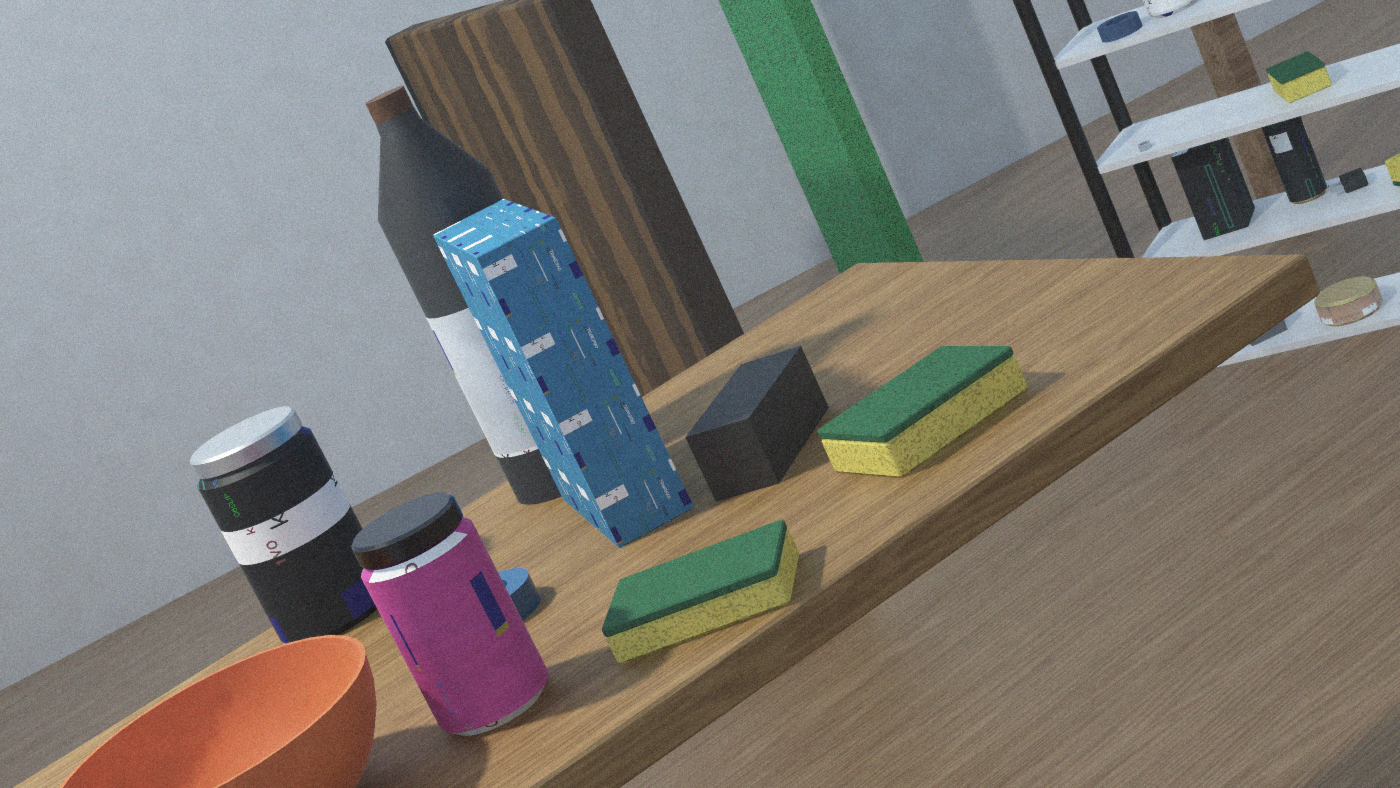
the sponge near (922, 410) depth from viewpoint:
1.41 meters
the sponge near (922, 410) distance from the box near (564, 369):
0.24 meters
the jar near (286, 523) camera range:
1.57 meters
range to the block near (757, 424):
1.49 meters
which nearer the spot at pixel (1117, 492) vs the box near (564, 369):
The box near (564, 369)
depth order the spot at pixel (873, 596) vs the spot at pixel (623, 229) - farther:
The spot at pixel (623, 229)
